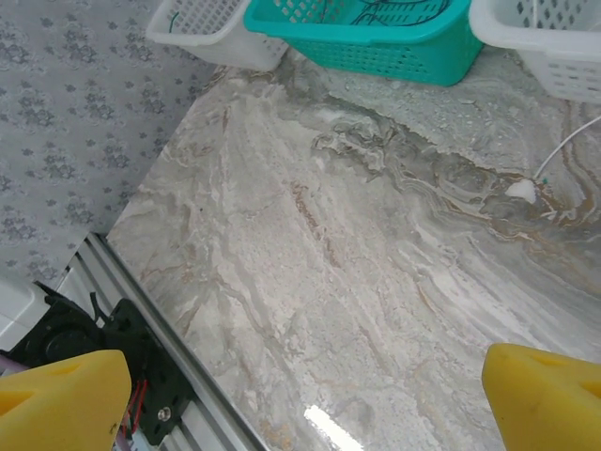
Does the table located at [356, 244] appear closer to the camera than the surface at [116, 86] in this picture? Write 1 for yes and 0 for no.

1

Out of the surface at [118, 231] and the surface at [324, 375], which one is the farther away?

The surface at [118, 231]

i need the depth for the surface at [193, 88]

67.9cm

